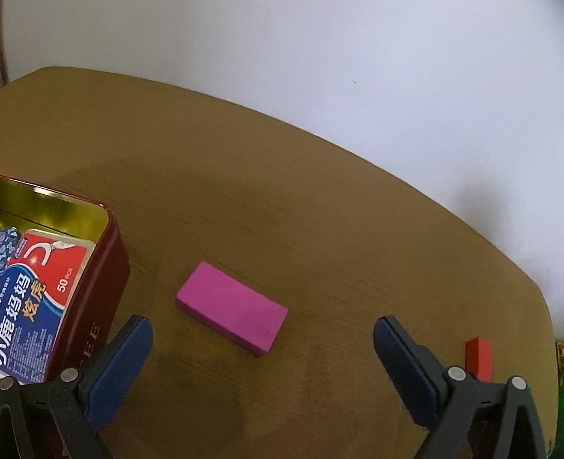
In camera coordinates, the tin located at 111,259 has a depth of 12 centimeters.
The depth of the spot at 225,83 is 32 centimeters.
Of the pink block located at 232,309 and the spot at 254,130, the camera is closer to the pink block located at 232,309.
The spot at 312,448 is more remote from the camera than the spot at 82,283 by 2 centimeters.
